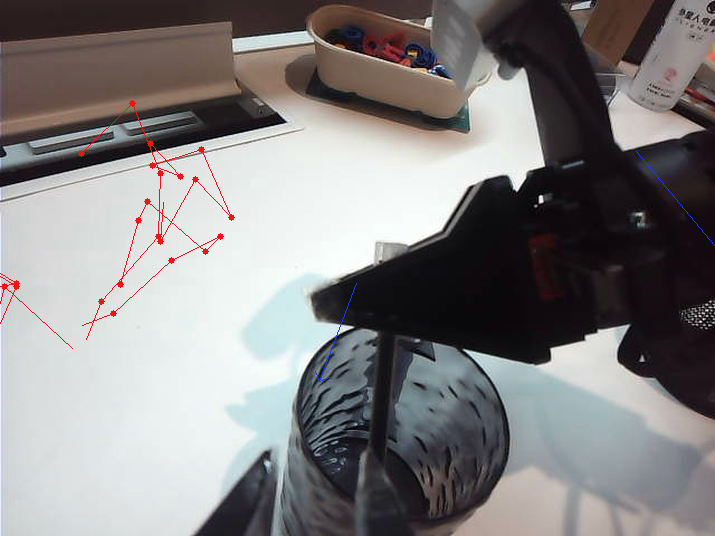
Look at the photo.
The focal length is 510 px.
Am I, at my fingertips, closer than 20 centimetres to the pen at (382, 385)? Yes.
